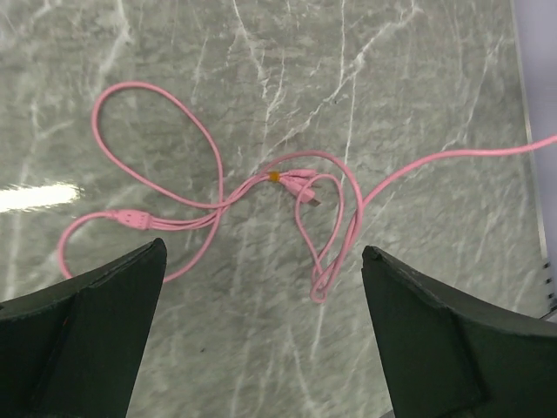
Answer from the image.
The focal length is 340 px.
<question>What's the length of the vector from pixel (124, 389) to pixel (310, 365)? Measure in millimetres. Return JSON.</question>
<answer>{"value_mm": 288}</answer>
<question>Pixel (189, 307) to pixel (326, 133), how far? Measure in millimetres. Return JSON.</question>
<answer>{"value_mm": 235}</answer>
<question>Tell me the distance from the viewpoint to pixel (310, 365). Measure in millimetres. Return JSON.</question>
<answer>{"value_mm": 365}</answer>
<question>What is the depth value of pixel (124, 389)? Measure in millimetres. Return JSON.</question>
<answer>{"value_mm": 111}</answer>
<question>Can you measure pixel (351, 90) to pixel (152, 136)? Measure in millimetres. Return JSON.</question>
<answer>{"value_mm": 238}</answer>
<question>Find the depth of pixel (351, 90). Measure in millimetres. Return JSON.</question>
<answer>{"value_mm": 405}</answer>
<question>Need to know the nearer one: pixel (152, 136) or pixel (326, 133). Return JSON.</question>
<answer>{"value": "pixel (152, 136)"}</answer>
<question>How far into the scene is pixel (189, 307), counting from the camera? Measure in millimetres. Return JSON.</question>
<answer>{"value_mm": 307}</answer>
